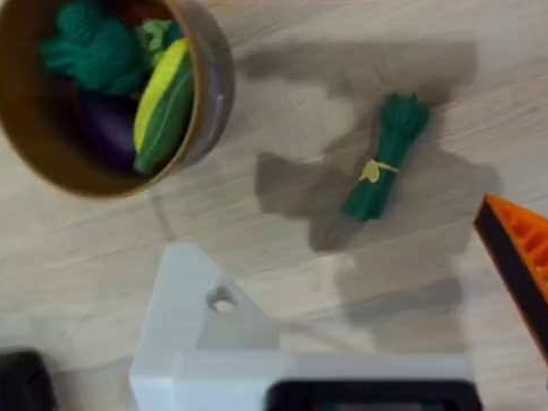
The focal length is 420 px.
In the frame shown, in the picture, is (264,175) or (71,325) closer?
(264,175)

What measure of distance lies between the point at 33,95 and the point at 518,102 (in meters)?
0.356

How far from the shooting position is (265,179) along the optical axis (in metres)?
0.353

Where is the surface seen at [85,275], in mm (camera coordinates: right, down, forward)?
(-176, 65, 388)

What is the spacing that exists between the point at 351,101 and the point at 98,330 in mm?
306

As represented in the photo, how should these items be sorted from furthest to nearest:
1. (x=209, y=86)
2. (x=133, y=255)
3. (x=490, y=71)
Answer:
(x=133, y=255), (x=490, y=71), (x=209, y=86)

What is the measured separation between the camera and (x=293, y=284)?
357 mm

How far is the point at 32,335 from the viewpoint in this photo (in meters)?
0.403

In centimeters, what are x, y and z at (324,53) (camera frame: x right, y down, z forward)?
(4.1, -12.3, 33.7)

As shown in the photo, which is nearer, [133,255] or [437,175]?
[437,175]

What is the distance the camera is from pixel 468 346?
34.0 cm

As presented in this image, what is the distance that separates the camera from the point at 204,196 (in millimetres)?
363

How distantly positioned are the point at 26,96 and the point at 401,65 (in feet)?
0.906

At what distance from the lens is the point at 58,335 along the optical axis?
39.6cm

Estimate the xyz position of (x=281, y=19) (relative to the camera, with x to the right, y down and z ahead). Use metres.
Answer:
(0.006, -0.151, 0.340)

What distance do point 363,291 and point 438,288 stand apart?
0.061m

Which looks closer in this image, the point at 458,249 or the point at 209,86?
the point at 209,86

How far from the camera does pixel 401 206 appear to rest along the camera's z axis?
337 mm

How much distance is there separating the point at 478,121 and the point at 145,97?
0.818 feet

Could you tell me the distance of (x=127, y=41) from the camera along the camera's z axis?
0.287 metres

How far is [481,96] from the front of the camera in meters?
0.320

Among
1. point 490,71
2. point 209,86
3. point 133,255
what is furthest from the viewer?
point 133,255

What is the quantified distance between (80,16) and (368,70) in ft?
0.687
